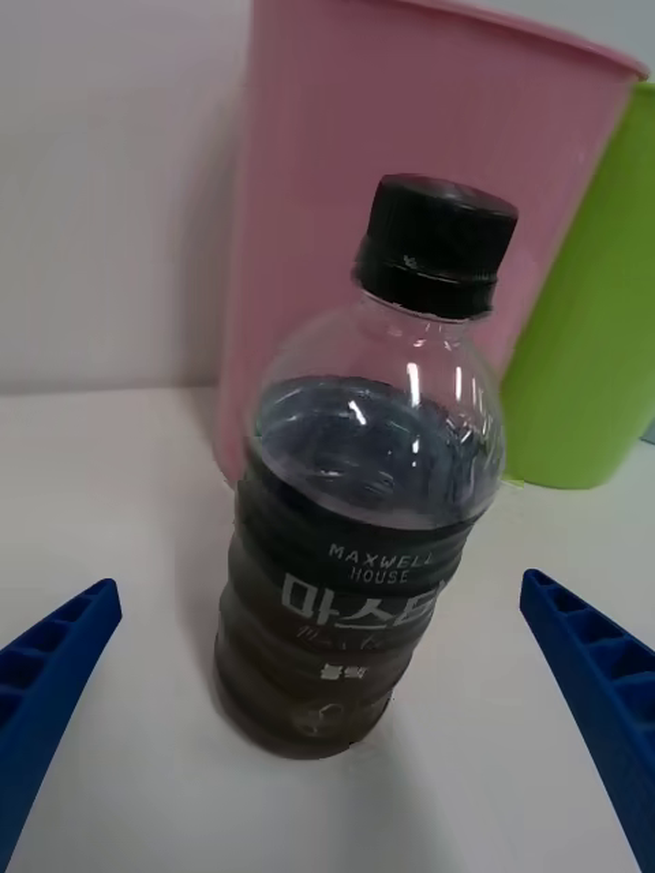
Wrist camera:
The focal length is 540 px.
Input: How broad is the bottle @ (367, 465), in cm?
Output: 6.1
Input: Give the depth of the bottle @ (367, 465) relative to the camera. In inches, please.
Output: 4.6
